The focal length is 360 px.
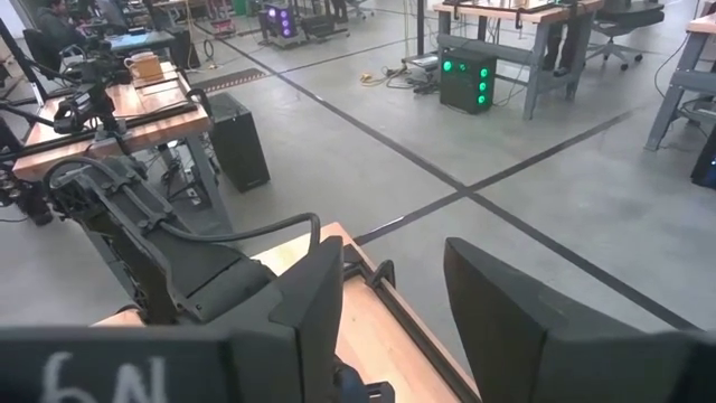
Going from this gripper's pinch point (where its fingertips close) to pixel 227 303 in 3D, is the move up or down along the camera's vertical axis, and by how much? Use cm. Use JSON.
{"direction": "down", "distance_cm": 6.2}

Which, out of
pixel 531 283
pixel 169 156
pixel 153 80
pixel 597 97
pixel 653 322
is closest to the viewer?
pixel 531 283

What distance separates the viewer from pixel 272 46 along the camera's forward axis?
621.2cm

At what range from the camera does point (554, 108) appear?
3410 millimetres

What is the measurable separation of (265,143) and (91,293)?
1.918 meters

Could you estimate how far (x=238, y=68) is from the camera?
5.410 metres

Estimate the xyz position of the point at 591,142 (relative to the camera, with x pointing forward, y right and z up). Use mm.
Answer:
(2831, 1827, 457)

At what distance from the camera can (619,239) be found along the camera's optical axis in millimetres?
1964

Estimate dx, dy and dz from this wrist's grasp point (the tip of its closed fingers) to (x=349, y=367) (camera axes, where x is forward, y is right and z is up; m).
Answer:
(0.180, -0.018, -0.114)

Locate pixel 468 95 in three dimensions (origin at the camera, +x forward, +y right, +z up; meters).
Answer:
(3.470, 1.049, 1.007)

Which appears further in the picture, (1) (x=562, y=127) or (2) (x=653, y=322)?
(1) (x=562, y=127)

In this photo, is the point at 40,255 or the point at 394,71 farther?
the point at 394,71

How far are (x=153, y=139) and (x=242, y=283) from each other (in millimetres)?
1696

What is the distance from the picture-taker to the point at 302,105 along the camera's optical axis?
164.87 inches

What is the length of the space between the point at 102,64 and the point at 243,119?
968mm

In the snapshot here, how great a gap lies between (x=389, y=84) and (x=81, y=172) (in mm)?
4380

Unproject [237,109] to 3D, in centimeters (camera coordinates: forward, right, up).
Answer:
(270.5, -89.9, 68.5)

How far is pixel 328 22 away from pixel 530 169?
4.692 m

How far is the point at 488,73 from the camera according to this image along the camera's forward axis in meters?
3.305

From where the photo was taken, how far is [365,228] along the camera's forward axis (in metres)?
2.297

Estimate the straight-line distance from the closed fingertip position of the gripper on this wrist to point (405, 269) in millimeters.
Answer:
1911

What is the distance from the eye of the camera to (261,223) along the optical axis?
8.146 ft

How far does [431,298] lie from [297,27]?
18.040 feet

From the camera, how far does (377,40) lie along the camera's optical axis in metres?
5.943

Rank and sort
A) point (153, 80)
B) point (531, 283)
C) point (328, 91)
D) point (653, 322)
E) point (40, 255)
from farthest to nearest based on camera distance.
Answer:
1. point (328, 91)
2. point (40, 255)
3. point (153, 80)
4. point (653, 322)
5. point (531, 283)

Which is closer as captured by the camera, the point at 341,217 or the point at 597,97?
the point at 341,217

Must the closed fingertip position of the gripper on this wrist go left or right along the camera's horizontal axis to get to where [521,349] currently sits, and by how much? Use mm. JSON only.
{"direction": "right", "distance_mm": 20}
